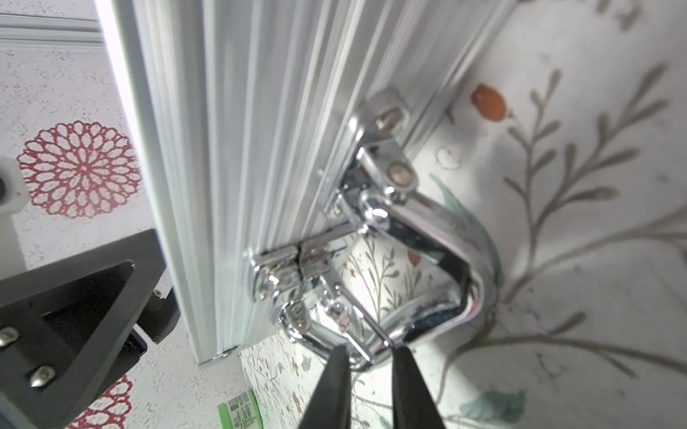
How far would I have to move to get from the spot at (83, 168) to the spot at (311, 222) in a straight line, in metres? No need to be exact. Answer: 0.71
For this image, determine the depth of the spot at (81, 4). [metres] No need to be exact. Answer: 0.57
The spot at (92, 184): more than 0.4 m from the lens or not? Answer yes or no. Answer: yes
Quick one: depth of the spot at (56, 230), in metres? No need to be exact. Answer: 0.58
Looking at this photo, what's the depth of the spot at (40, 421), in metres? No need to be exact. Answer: 0.14
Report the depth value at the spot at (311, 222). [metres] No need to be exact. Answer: 0.09
